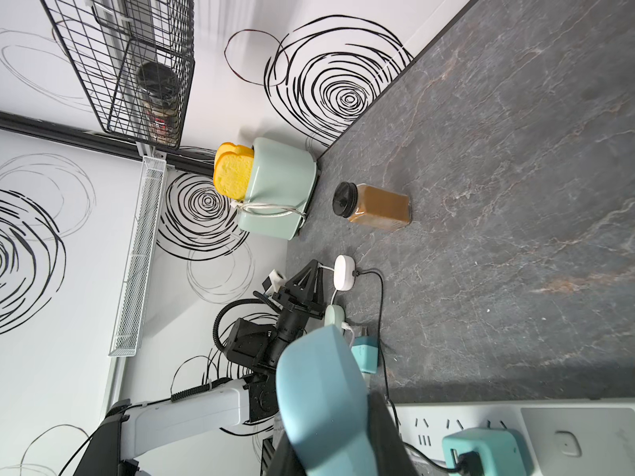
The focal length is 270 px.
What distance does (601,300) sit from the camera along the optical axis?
0.191 metres

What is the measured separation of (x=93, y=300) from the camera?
68.9 centimetres

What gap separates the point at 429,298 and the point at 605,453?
17.5 centimetres

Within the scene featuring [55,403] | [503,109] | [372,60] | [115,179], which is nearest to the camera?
[503,109]

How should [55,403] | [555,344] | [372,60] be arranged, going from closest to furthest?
[555,344], [372,60], [55,403]

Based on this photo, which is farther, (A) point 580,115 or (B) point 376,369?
(B) point 376,369

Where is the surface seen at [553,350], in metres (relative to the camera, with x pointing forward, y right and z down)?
(0.204, 0.195, 0.087)

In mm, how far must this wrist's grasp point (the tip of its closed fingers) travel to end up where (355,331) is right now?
317

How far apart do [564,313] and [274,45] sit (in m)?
0.558

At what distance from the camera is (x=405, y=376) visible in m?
0.305

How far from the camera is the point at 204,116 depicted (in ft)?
2.196

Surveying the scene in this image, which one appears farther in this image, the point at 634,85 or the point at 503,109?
the point at 503,109

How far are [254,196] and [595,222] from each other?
2.046 feet

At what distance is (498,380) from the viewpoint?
0.229 m

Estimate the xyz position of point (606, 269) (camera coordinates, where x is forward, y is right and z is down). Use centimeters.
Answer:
(19.4, 23.2, 2.4)

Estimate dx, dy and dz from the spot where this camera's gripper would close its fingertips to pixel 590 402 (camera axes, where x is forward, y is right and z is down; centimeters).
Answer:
(8.2, 18.9, 6.1)

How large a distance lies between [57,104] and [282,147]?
512 mm

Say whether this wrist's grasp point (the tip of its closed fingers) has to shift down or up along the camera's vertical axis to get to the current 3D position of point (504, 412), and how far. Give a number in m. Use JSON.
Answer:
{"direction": "down", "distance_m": 0.089}

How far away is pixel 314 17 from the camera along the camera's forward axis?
1.456 feet

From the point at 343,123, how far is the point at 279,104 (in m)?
0.152

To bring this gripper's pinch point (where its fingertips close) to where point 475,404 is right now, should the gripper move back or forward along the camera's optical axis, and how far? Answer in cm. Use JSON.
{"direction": "forward", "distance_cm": 13.9}

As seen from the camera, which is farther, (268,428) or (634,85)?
(268,428)

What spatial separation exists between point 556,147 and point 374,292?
0.269 meters

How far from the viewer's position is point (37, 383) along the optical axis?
61.9 cm

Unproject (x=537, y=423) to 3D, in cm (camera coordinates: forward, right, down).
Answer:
(19.7, 17.4, 13.6)

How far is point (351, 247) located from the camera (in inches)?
19.23

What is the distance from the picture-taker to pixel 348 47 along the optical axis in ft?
1.564
